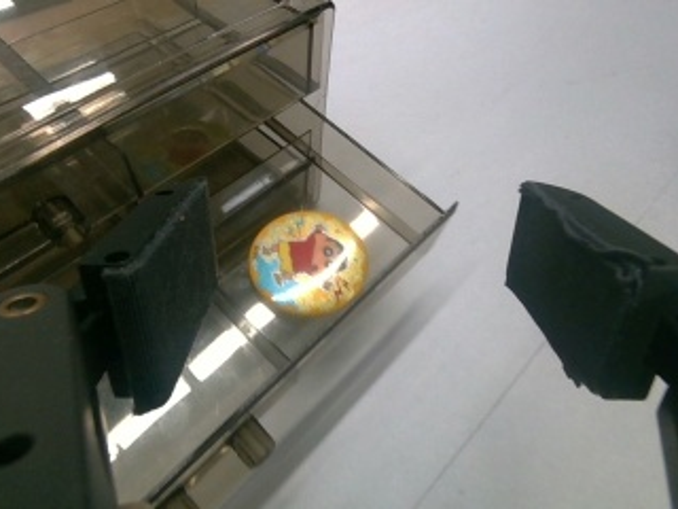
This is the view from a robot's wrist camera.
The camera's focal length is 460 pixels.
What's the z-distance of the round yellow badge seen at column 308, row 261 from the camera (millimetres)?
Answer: about 175 millimetres
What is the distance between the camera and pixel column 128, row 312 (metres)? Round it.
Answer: about 0.07 metres
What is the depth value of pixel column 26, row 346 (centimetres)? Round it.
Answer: about 6 centimetres
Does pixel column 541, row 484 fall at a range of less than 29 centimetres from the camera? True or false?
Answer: true
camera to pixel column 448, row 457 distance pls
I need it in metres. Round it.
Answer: about 0.17 metres
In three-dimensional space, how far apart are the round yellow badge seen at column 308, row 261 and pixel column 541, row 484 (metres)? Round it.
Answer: about 0.12 metres
